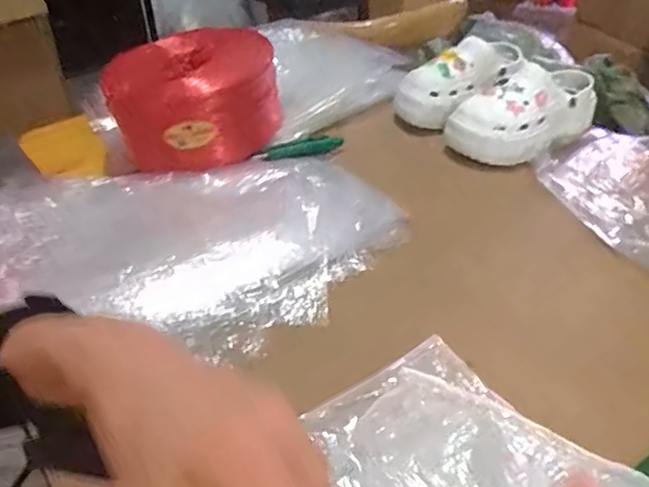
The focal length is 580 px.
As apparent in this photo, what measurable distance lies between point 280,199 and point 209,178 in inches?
4.42

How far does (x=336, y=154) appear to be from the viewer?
2.952 feet

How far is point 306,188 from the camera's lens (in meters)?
0.787

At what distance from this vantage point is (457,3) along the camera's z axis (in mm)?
1326

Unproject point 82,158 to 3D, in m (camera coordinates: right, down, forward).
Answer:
(-0.435, -0.152, 1.046)

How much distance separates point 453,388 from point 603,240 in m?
0.336

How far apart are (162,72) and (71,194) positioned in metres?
0.214

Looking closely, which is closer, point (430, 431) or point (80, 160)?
point (430, 431)

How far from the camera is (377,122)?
0.969 meters

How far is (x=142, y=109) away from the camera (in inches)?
33.55

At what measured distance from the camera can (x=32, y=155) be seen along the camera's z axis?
1.034 m

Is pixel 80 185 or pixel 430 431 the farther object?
pixel 80 185

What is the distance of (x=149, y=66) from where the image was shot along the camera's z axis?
83.9 centimetres

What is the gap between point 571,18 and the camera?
7.503 ft

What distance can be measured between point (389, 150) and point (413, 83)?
11.4cm

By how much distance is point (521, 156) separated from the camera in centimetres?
88.8

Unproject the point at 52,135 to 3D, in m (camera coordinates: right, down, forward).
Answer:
(-0.469, -0.187, 1.003)

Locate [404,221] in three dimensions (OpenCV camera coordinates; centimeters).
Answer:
(10.9, -3.0, 78.6)

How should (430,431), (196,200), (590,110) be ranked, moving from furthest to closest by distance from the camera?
(590,110) → (196,200) → (430,431)

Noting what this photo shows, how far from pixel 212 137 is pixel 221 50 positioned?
14.5 centimetres

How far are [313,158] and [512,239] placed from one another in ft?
1.026

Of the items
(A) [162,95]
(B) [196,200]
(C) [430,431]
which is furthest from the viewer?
(A) [162,95]

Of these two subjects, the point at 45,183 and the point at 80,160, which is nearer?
the point at 45,183
